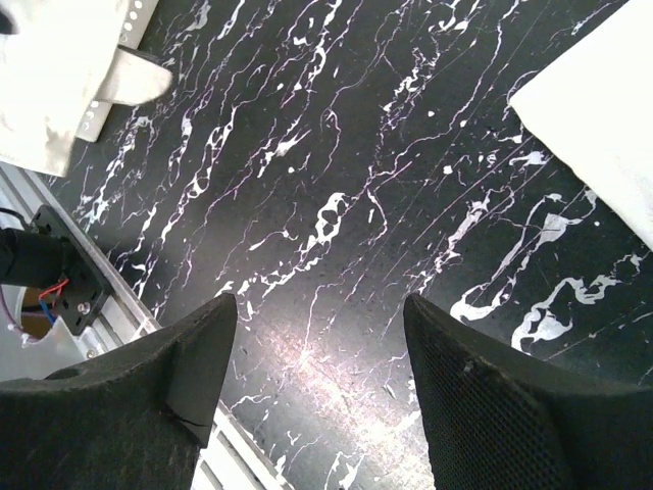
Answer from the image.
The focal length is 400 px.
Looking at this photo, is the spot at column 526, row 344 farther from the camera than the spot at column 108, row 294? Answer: No.
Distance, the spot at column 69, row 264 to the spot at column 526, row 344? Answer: My estimate is 48.0 cm.
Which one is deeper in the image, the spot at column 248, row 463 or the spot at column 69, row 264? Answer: The spot at column 69, row 264 is deeper.
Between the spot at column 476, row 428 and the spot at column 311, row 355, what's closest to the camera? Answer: The spot at column 476, row 428 is in front.
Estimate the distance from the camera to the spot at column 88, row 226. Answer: I'd estimate 48.3 cm.
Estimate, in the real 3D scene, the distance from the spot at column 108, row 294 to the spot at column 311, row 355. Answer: Roughly 26.4 cm in a straight line.
